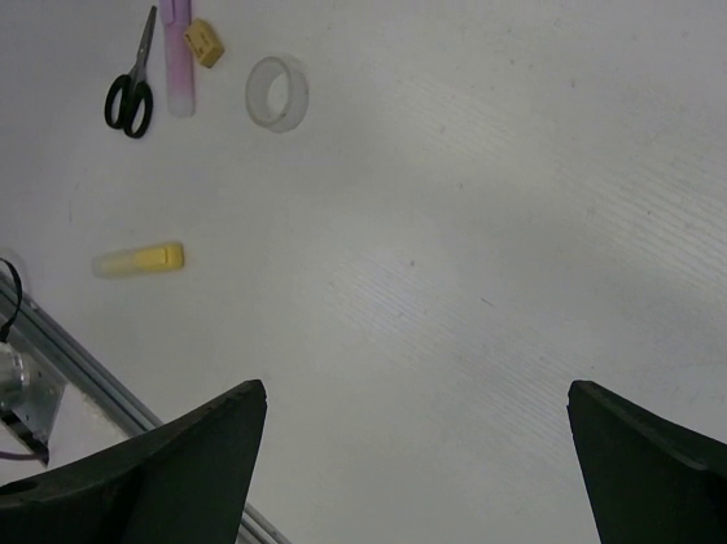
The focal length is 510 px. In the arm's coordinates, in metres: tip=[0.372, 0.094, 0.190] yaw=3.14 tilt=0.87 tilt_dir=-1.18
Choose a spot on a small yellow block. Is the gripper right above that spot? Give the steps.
Small yellow block: at (205, 45)
Going straight down, the gripper lands at: (546, 332)
Error right in the picture ≈ -0.277 m
Error up in the picture ≈ 0.232 m
Picture right, in the arm's axes = (cos(yaw), sin(yaw)) = (cos(3.14), sin(3.14)) = (-1.000, 0.002)
Picture up, in the arm's axes = (-sin(yaw), cos(yaw)) = (-0.002, -1.000)
Move = error right · picture right + error up · picture up = -0.277 · (-1.000, 0.002) + 0.232 · (-0.002, -1.000) = (0.277, -0.233) m
Goal = tip + move = (0.372, 0.094) + (0.277, -0.233) = (0.649, -0.139) m
Distance to move = √(0.277² + (-0.233)²) = 0.362 m
Lined up (within 0.02 m)? 0.362 ≥ 0.02, so no
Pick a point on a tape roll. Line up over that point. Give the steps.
Tape roll: at (266, 71)
Going straight down, the gripper lands at: (546, 332)
Error right in the picture ≈ -0.217 m
Error up in the picture ≈ 0.202 m
Picture right, in the arm's axes = (cos(yaw), sin(yaw)) = (cos(3.14), sin(3.14)) = (-1.000, 0.002)
Picture up, in the arm's axes = (-sin(yaw), cos(yaw)) = (-0.002, -1.000)
Move = error right · picture right + error up · picture up = -0.217 · (-1.000, 0.002) + 0.202 · (-0.002, -1.000) = (0.217, -0.202) m
Goal = tip + move = (0.372, 0.094) + (0.217, -0.202) = (0.589, -0.108) m
Distance to move = √(0.217² + (-0.202)²) = 0.296 m
Lined up before moving (within 0.02 m)? 0.296 ≥ 0.02, so no
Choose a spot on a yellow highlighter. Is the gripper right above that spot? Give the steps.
Yellow highlighter: at (165, 258)
Going straight down, the gripper lands at: (546, 332)
Error right in the picture ≈ -0.339 m
Error up in the picture ≈ 0.057 m
Picture right, in the arm's axes = (cos(yaw), sin(yaw)) = (cos(3.14), sin(3.14)) = (-1.000, 0.002)
Picture up, in the arm's axes = (-sin(yaw), cos(yaw)) = (-0.002, -1.000)
Move = error right · picture right + error up · picture up = -0.339 · (-1.000, 0.002) + 0.057 · (-0.002, -1.000) = (0.339, -0.058) m
Goal = tip + move = (0.372, 0.094) + (0.339, -0.058) = (0.711, 0.036) m
Distance to move = √(0.339² + (-0.058)²) = 0.344 m
Lined up (within 0.02 m)? 0.344 ≥ 0.02, so no
